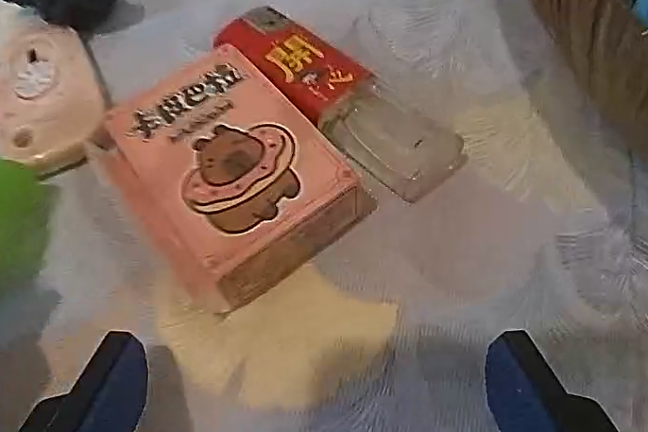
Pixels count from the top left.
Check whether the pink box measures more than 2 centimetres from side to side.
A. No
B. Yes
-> B
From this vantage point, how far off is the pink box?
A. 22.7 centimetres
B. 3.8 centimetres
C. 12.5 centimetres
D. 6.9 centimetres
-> C
